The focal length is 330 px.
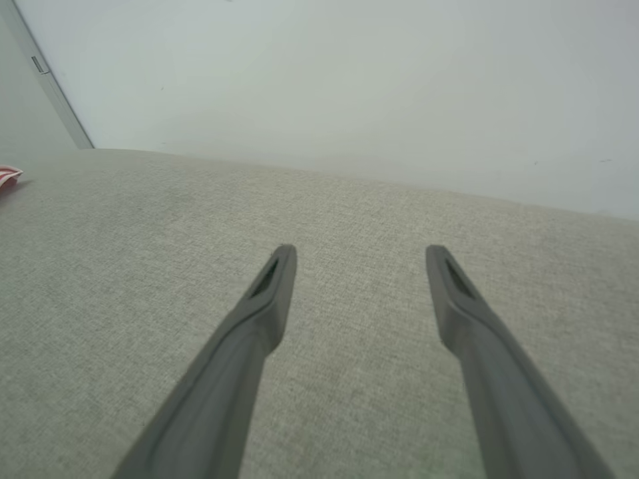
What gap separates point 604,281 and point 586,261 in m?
0.018

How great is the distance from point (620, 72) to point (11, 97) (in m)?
1.040

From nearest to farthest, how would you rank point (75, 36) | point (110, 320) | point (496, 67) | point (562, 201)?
1. point (110, 320)
2. point (496, 67)
3. point (562, 201)
4. point (75, 36)

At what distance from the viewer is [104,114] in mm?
756

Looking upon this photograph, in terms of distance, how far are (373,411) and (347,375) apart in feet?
0.064

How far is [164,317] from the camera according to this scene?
0.188 meters

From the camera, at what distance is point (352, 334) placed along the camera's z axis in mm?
160

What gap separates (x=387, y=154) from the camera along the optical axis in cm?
46.3

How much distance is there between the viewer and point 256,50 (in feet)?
1.548

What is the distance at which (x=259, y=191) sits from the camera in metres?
0.312

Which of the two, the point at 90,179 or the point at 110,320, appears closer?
the point at 110,320

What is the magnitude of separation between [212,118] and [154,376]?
530 millimetres

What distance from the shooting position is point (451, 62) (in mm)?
354

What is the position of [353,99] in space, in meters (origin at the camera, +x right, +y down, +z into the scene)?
(0.046, -0.193, 0.441)

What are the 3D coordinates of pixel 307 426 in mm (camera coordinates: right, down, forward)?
(-5, 74, 130)

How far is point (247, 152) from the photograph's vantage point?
0.602 m

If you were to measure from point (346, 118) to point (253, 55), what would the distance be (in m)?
0.164

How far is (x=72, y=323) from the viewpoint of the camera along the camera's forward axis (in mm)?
194

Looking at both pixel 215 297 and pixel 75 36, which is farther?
pixel 75 36

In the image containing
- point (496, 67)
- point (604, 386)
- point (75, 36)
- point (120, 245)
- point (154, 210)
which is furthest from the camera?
point (75, 36)

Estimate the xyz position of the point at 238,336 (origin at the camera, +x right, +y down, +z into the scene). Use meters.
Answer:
(-0.018, 0.022, 0.077)

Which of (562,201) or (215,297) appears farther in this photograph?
(562,201)

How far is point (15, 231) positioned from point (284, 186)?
0.761 ft
